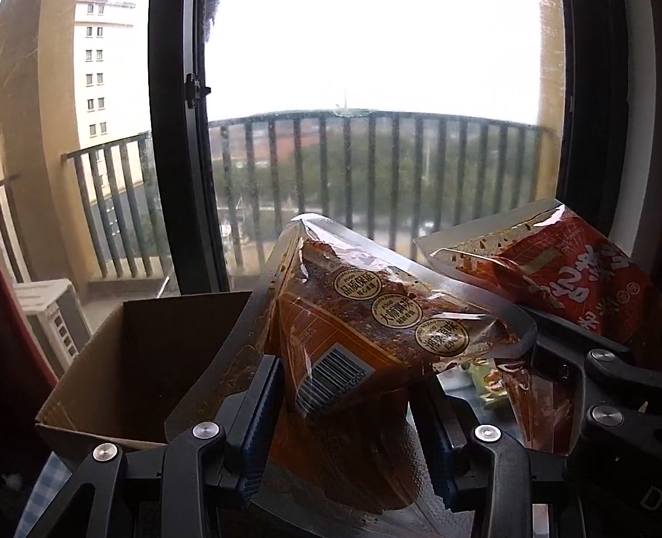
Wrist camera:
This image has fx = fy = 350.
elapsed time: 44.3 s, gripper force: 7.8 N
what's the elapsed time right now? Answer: The elapsed time is 44.3 s.
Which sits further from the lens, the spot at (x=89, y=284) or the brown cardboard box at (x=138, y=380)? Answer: spot at (x=89, y=284)
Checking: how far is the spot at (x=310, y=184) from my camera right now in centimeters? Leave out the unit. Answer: 63.8
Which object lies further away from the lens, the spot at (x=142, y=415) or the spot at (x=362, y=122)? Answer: spot at (x=362, y=122)
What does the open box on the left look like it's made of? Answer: It looks like it's made of cardboard.
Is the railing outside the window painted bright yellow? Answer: No, the railing is dark.
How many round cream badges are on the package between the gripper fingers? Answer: three
